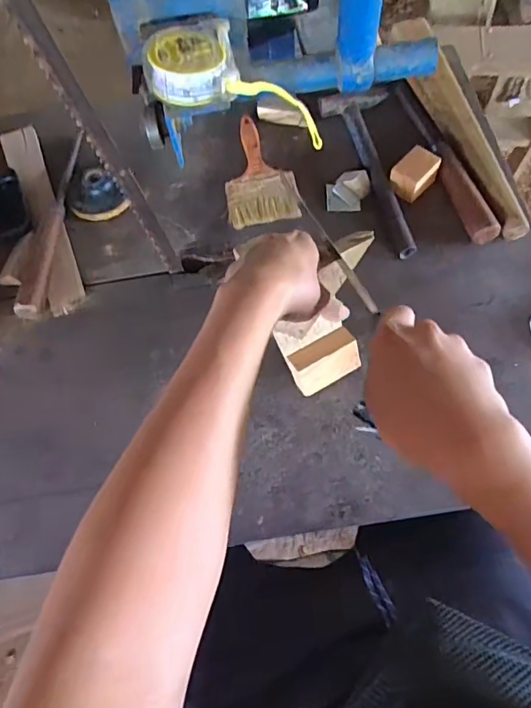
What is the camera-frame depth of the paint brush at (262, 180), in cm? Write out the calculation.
Edges: (245, 115), (266, 223)
Physical size across the line of sight ~ 14.5 cm
Size in the image = sqrt((266 - 245)**2 + (223 - 115)**2) = 110 px
Focal length ~ 490 px
Distance = focal length * physical size / size in the image = 490 * 14.5 / 110 = 64.6 cm
